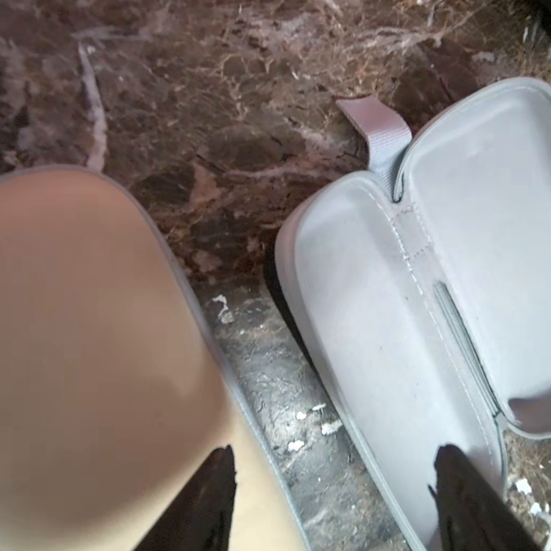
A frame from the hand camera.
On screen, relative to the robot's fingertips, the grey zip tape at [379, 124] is higher.
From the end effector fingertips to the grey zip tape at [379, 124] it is 12.7 cm.
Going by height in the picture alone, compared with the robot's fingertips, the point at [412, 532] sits lower.
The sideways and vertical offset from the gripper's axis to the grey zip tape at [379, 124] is 2.3 cm right and 6.5 cm up.
